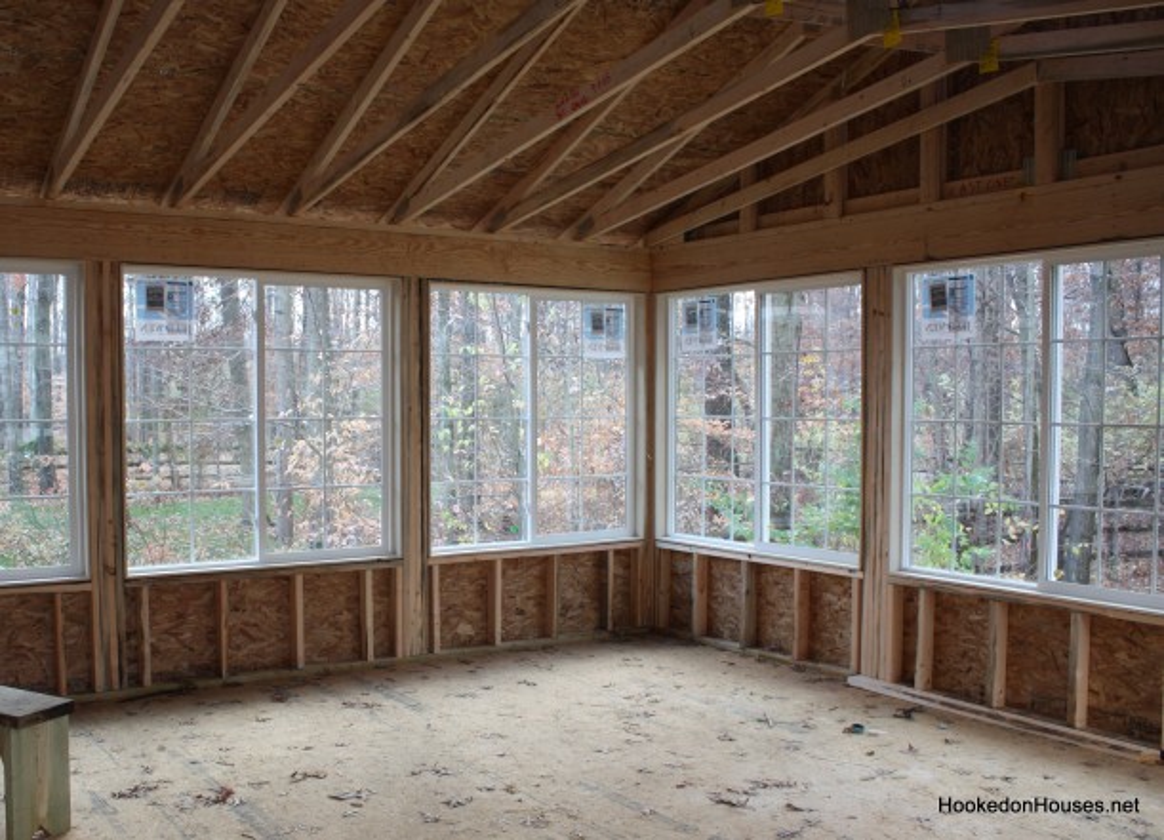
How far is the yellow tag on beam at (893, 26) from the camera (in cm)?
429.7
